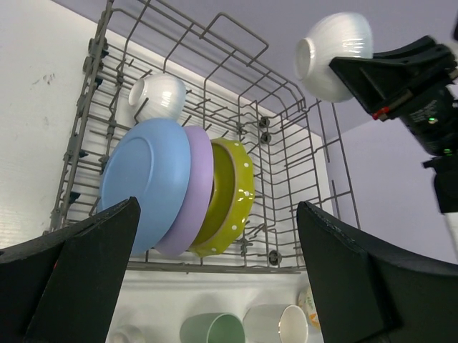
Measured from the gripper's fingertips, the farther of the lavender plate at [183, 231] and the white bowl at [342, 35] is the white bowl.
The blue plate at [148, 166], when compared with the white bowl at [342, 35] in the photo, sits on the left.
Looking at the image, the blue plate at [148, 166] is positioned relative to the lavender plate at [183, 231] in this vertical direction: up.
